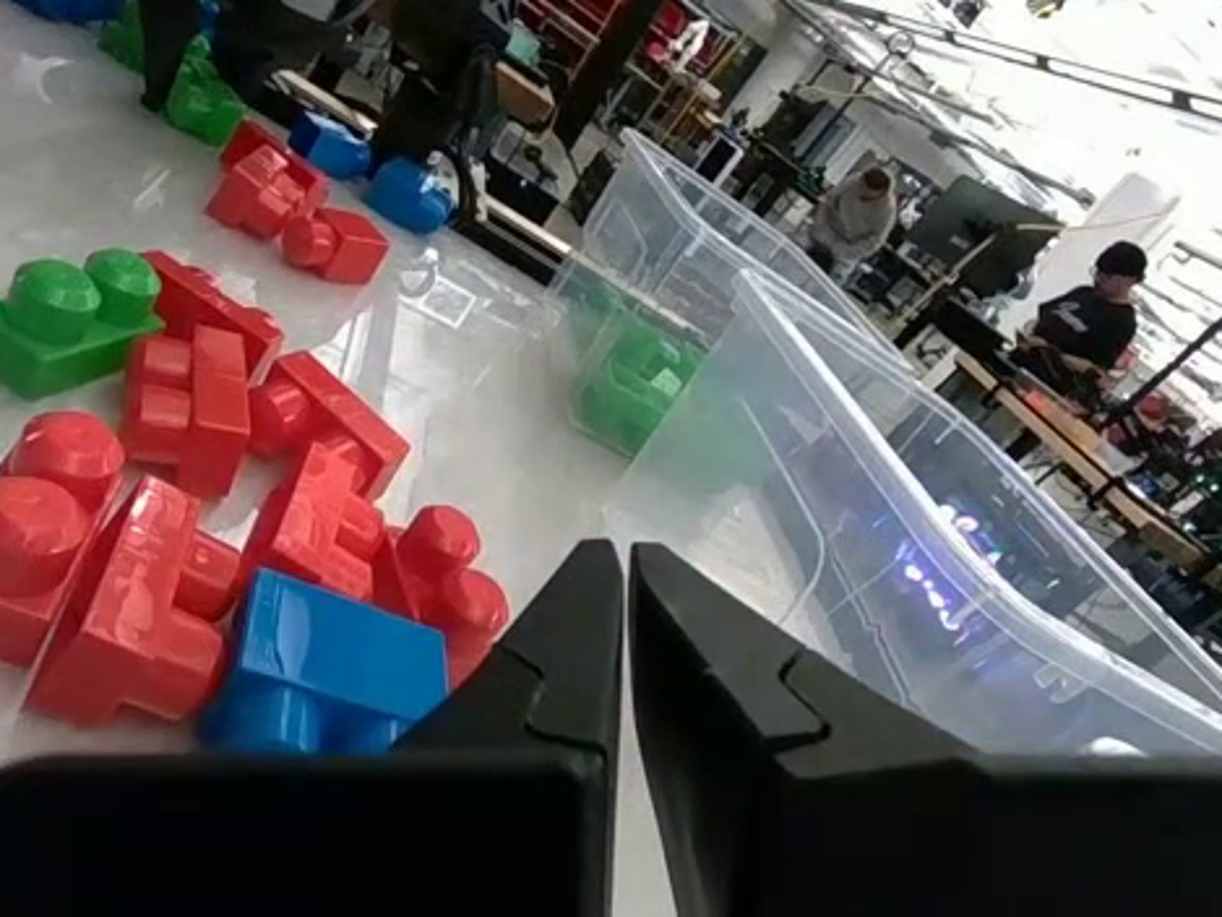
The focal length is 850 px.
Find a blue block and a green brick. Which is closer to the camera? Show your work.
Blue block: pixel (410, 199), depth ≈ 65.3 cm
Green brick: pixel (50, 334), depth ≈ 28.6 cm
Compare the depths: 28.6 < 65.3
Closer to the camera: green brick
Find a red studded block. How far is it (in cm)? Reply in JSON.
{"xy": [131, 655], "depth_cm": 20.1}
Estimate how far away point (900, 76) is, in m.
5.269
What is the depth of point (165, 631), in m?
0.212
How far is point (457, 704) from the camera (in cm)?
6.5
